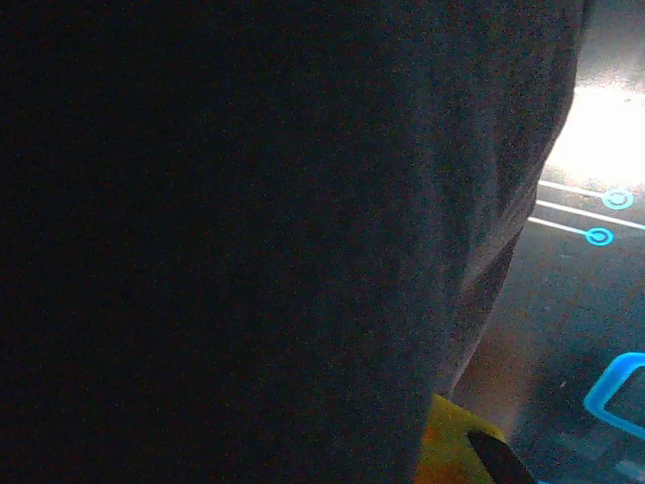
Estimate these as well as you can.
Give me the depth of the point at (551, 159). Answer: Somewhere near 29.0 cm.
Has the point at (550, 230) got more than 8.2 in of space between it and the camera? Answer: Yes.
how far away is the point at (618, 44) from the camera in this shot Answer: 22.9 cm, roughly.
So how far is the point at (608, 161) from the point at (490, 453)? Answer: Approximately 28.8 cm.
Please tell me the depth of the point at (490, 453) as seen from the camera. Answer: Looks like 5.7 cm.
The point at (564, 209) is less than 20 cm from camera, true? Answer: No.
